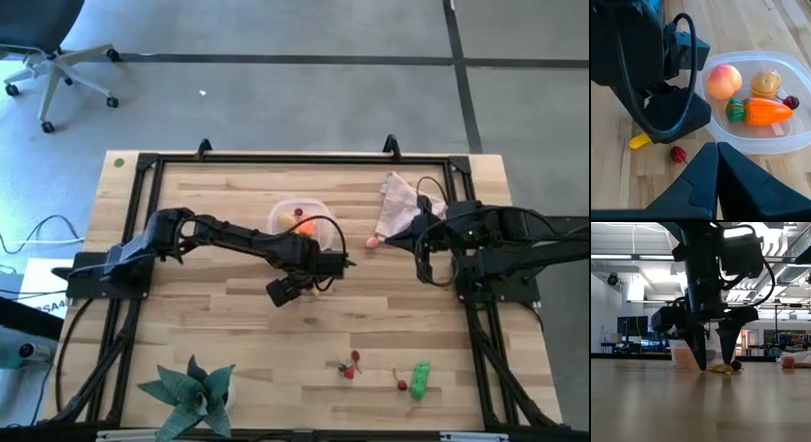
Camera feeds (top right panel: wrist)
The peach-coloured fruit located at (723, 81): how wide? 5.2 centimetres
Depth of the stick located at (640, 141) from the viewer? 34.9 centimetres
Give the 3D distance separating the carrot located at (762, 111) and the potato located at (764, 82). 5.0 centimetres
